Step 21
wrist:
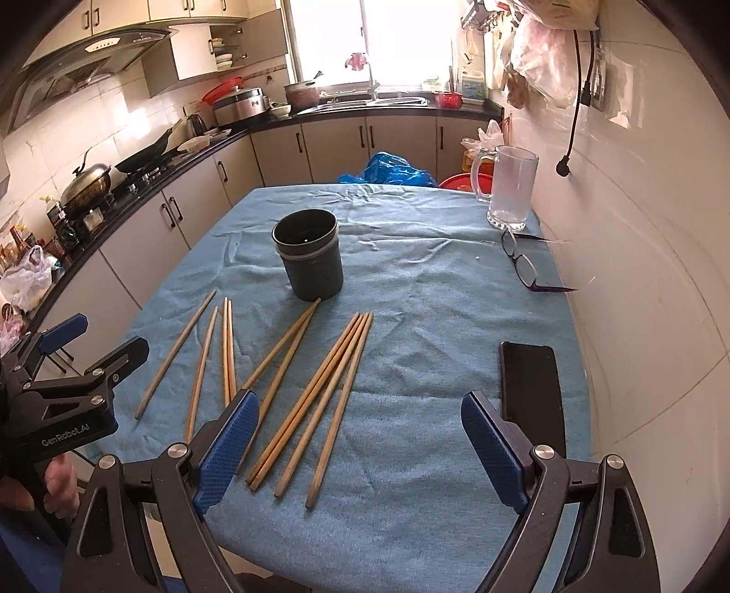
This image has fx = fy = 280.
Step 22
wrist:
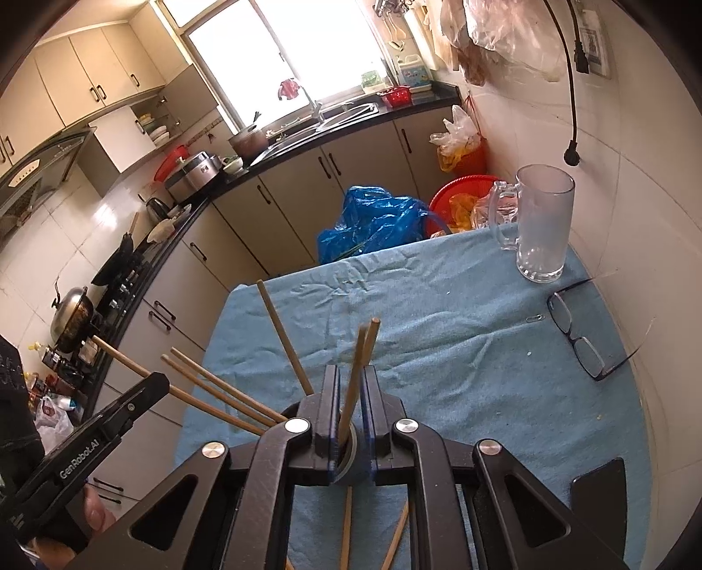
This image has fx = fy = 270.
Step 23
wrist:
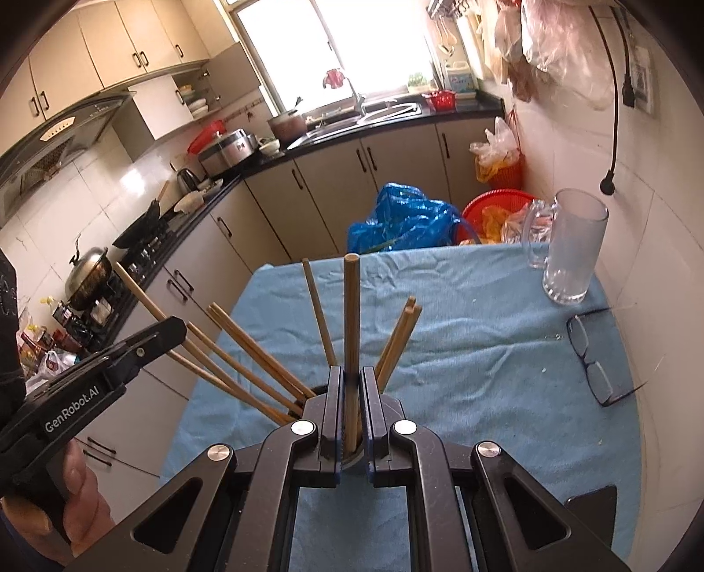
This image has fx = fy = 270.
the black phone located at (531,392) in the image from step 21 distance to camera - 0.252 metres
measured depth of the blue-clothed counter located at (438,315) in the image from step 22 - 0.354 metres
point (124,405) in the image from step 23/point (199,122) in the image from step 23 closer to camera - Point (124,405) in the image from step 23
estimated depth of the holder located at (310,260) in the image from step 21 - 0.321 metres
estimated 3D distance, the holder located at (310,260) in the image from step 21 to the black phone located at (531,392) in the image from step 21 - 0.290 metres
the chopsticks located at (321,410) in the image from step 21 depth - 0.272 metres
